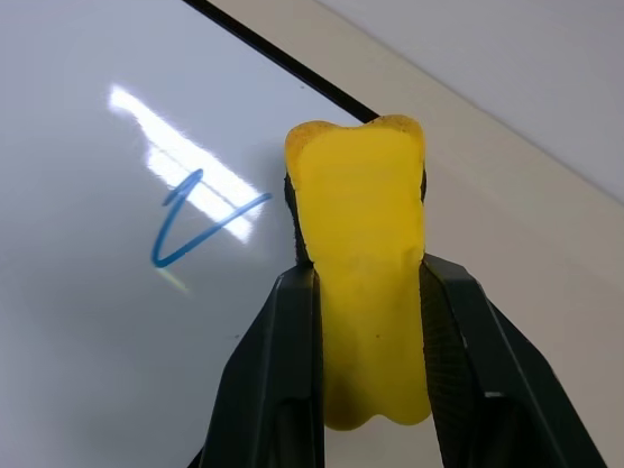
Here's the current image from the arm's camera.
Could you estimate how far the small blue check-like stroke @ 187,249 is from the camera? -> That's 14.1 centimeters.
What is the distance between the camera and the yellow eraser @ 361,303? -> 9.5 centimeters.
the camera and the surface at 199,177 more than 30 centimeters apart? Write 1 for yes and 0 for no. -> 0
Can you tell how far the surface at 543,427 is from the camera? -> Looks like 6.0 centimeters.
